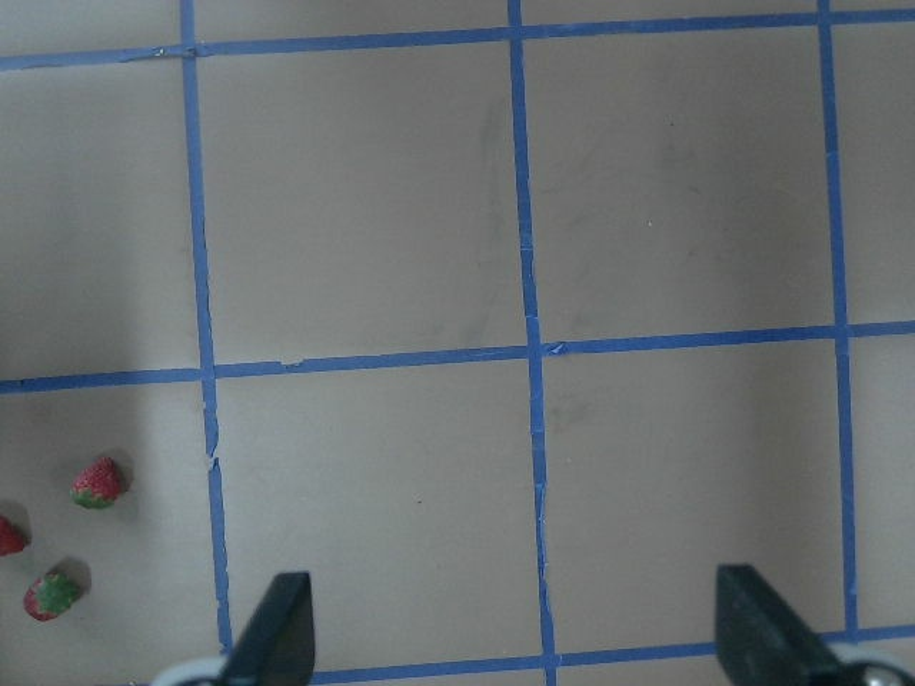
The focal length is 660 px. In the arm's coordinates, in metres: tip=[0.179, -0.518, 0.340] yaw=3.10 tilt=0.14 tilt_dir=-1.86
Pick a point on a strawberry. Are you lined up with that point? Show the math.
Strawberry: at (96, 486)
Where the gripper would land: (465, 438)
Offset right in the picture ≈ -0.261 m
Offset up in the picture ≈ -0.025 m
Picture right, in the arm's axes = (cos(yaw), sin(yaw)) = (cos(3.10), sin(3.10)) = (-0.999, 0.042)
Picture up, in the arm's axes = (-sin(yaw), cos(yaw)) = (-0.042, -0.999)
Move = offset right × picture right + offset up × picture up = -0.261 × (-0.999, 0.042) + (-0.025) × (-0.042, -0.999) = (0.262, 0.014) m
Goal = tip + move = (0.179, -0.518) + (0.262, 0.014) = (0.441, -0.504) m
Distance to move = √(0.262² + 0.014²) = 0.262 m
Lined up (within 0.02 m)? 0.262 ≥ 0.02, so no
